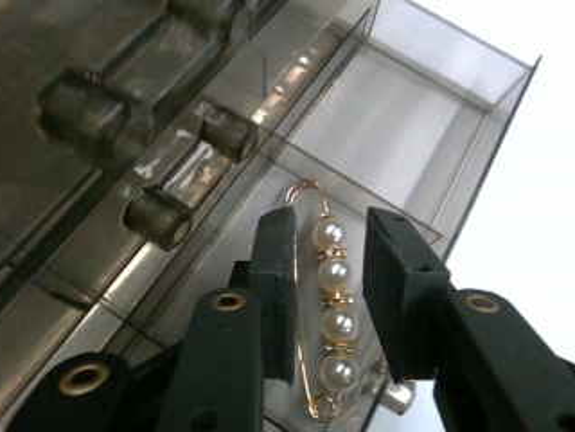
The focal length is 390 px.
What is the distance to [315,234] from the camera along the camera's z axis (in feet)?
0.400

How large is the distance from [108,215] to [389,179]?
10.5 centimetres

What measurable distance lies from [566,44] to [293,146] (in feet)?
0.484

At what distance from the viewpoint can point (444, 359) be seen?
0.068m

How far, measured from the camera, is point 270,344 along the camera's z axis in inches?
2.92

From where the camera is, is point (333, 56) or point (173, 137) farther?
point (333, 56)

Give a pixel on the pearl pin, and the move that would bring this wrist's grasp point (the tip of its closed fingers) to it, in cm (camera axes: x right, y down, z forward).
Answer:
[329,312], offset (0.0, 1.9, -0.4)

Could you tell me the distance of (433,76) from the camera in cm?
16.7

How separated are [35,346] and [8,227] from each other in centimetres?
3.6

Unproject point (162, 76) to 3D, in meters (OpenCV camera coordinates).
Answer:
(-0.018, -0.020, 0.056)

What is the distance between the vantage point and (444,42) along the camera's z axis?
17.9 cm

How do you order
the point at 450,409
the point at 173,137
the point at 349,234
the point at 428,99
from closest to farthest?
the point at 450,409
the point at 173,137
the point at 349,234
the point at 428,99

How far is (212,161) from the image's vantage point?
0.292ft

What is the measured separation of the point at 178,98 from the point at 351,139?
101mm

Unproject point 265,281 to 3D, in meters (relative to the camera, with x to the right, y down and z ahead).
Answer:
(-0.004, 0.012, 0.073)

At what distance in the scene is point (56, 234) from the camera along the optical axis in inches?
2.61

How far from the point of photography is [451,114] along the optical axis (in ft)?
0.533

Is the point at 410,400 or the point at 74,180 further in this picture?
the point at 410,400
